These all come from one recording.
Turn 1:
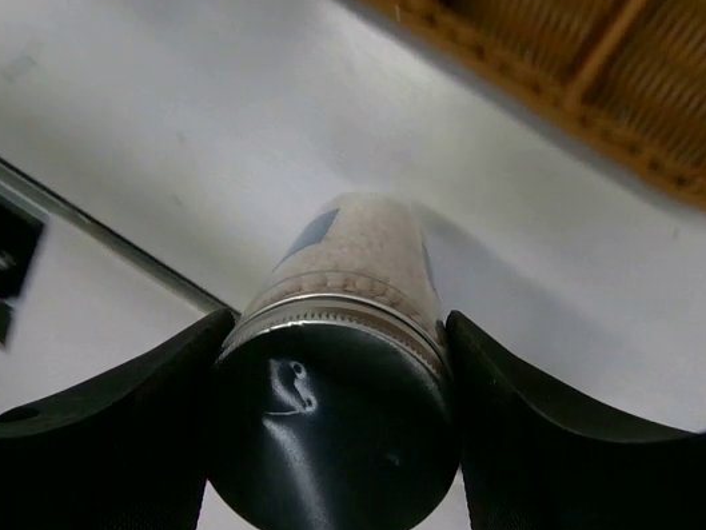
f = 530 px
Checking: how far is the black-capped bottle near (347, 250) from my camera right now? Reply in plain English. That's 15.6 cm.
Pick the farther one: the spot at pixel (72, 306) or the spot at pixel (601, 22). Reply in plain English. It's the spot at pixel (72, 306).
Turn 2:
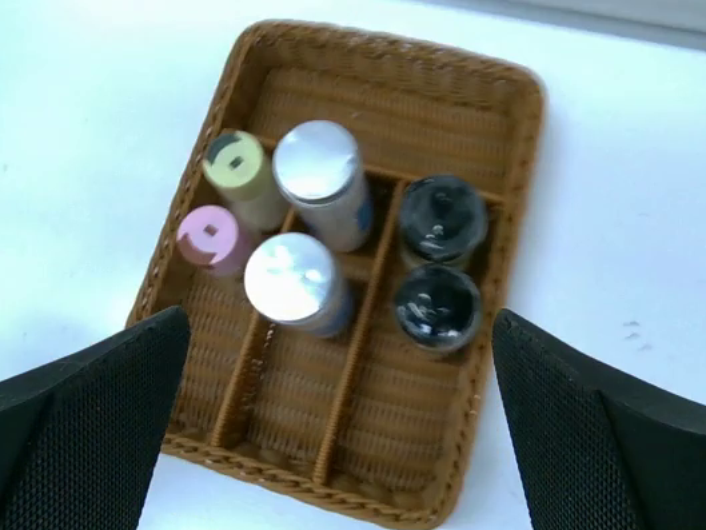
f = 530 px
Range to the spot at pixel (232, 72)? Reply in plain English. Somewhere near 48.9 cm.
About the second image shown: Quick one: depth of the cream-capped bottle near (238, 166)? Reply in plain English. The camera is 40.4 cm from the cream-capped bottle near (238, 166).
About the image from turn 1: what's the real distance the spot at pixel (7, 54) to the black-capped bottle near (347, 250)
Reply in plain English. Around 33.3 cm, point to point.
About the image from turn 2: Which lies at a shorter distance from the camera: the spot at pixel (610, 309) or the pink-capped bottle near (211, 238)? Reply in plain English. The pink-capped bottle near (211, 238), I think.
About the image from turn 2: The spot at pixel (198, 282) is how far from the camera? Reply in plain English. 49.7 cm.
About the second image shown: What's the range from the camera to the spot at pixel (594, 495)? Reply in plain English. 8.4 cm or so.
